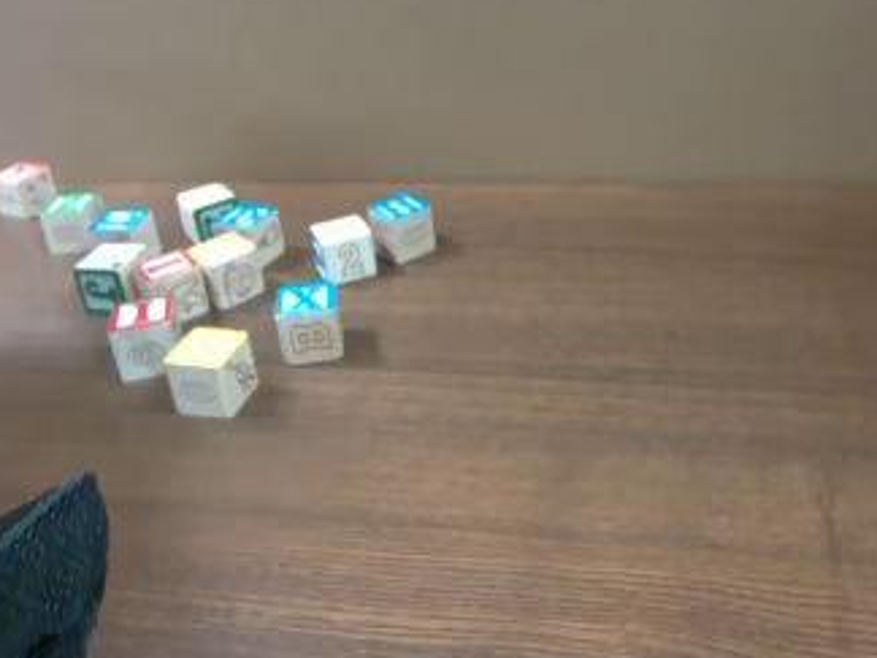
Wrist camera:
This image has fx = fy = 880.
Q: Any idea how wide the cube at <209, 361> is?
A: 4.0 cm.
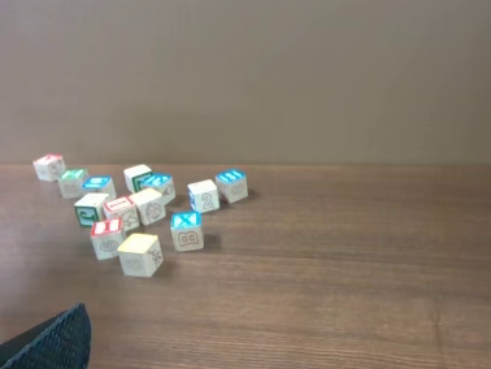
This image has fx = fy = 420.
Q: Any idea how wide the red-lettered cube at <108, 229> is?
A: 3.3 cm.
